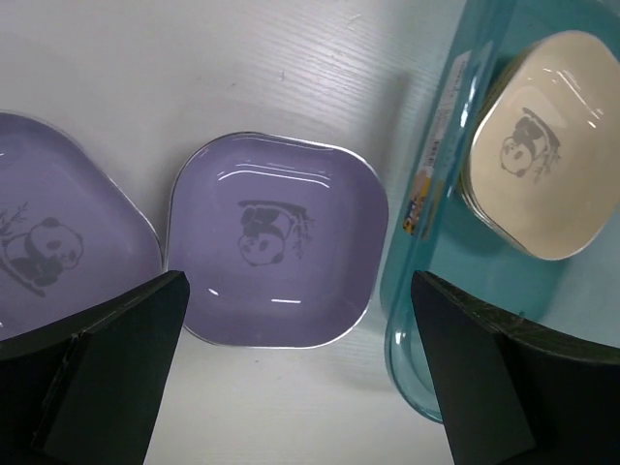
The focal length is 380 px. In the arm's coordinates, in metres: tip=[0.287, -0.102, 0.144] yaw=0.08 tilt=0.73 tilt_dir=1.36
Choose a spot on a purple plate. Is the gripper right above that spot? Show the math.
Purple plate: pixel (276, 252)
Where the gripper would land: (258, 225)
Gap right in the picture ~ 0.013 m
Gap up in the picture ~ -0.020 m
Picture right, in the arm's axes = (cos(yaw), sin(yaw)) = (cos(0.08), sin(0.08)) = (0.997, 0.080)
Picture up, in the arm's axes = (-sin(yaw), cos(yaw)) = (-0.080, 0.997)
Move = gap right * picture right + gap up * picture up = 0.013 * (0.997, 0.080) + (-0.020) * (-0.080, 0.997) = (0.015, -0.019) m
Goal = tip + move = (0.287, -0.102) + (0.015, -0.019) = (0.302, -0.121) m
Distance to move = sqrt(0.015**2 + (-0.019)**2) = 0.024 m
Lined up (within 0.02 m)? 0.024 >= 0.02, so no
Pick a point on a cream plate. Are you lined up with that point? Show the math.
Cream plate: pixel (547, 145)
Where the gripper would land: (258, 225)
Gap right in the picture ~ 0.234 m
Gap up in the picture ~ 0.057 m
Picture right, in the arm's axes = (cos(yaw), sin(yaw)) = (cos(0.08), sin(0.08)) = (0.997, 0.080)
Picture up, in the arm's axes = (-sin(yaw), cos(yaw)) = (-0.080, 0.997)
Move = gap right * picture right + gap up * picture up = 0.234 * (0.997, 0.080) + 0.057 * (-0.080, 0.997) = (0.229, 0.076) m
Goal = tip + move = (0.287, -0.102) + (0.229, 0.076) = (0.516, -0.026) m
Distance to move = sqrt(0.229**2 + 0.076**2) = 0.241 m
Lined up (within 0.02 m)? 0.241 >= 0.02, so no
